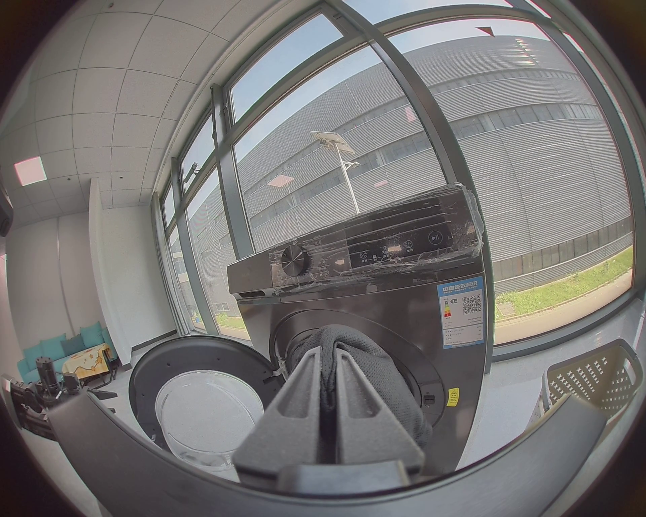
Query: Distance to the spot at (314, 188) exceeds distance to the spot at (356, 304) by how much? In centimeters, please. Round it.
Result: 72
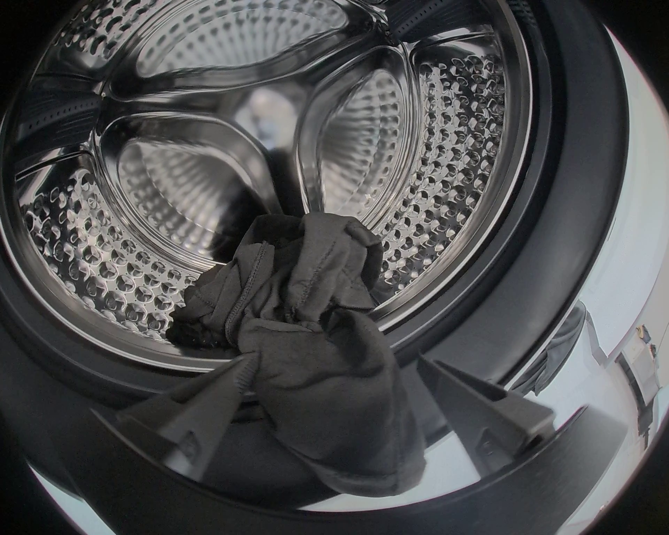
Query: Distance to the spot at (235, 114) exceeds distance to the spot at (407, 339) by how much? In centimeters, please. Round it.
Result: 4
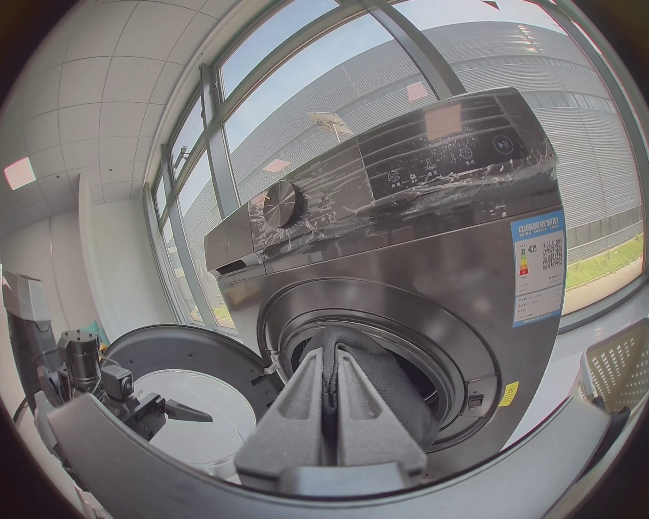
Query: Distance to the spot at (182, 331) exceeds distance to the spot at (370, 298) by how much? In centimeters, please. Round it.
Result: 6
